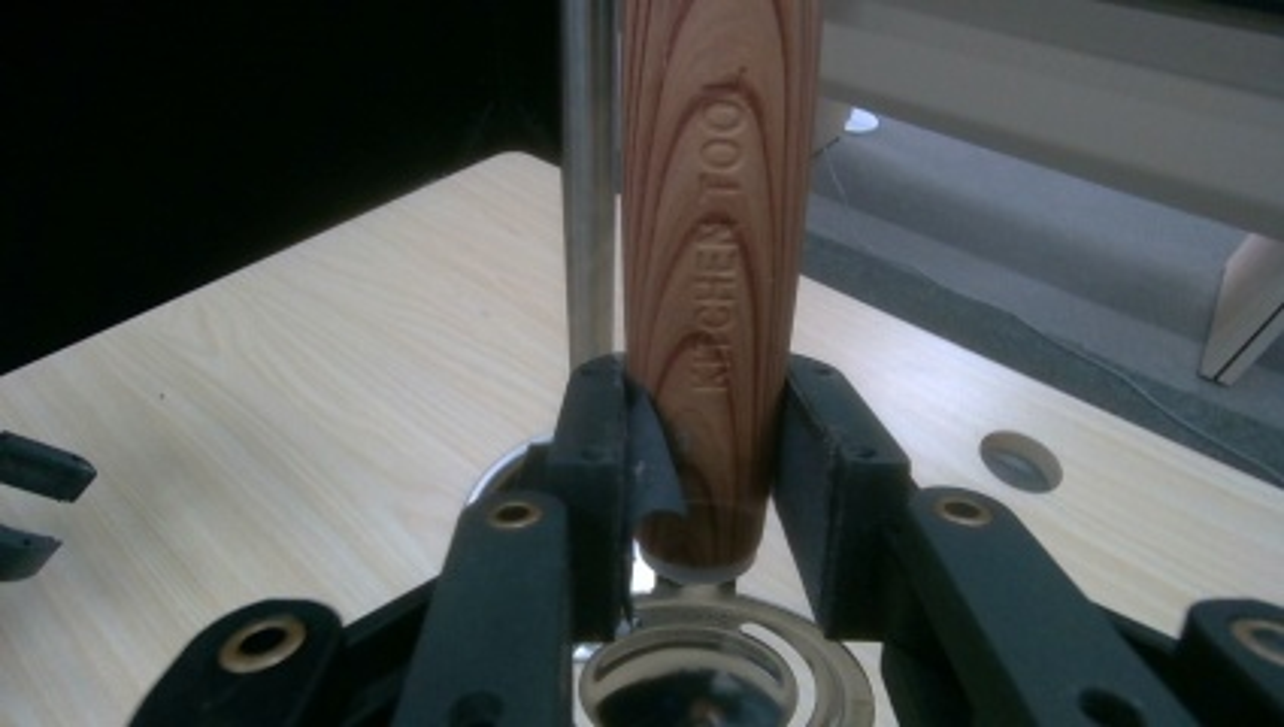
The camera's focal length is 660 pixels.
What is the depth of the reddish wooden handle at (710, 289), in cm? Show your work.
Actual size ≈ 2.3 cm
Edges: (625, 289), (794, 289)
Size in the image = 794 - 625 = 169 px
Distance from the camera = focal length · actual size / size in the image = 660 · 2.3 / 169 = 9.0 cm
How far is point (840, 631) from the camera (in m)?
0.08
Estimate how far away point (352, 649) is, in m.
0.06
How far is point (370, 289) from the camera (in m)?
0.49
